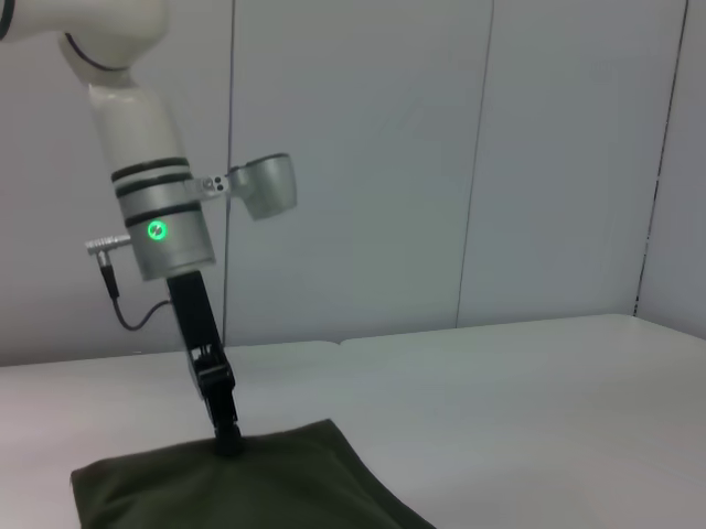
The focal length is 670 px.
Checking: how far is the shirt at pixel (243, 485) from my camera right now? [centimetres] 52.9 cm from the camera.
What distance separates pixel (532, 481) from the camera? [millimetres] Approximately 596 mm.
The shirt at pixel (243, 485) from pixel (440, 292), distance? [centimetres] That's roughly 59.8 cm.
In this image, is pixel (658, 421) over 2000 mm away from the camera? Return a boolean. False
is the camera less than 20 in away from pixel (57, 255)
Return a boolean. False
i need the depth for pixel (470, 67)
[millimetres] It's roughly 989 mm from the lens.
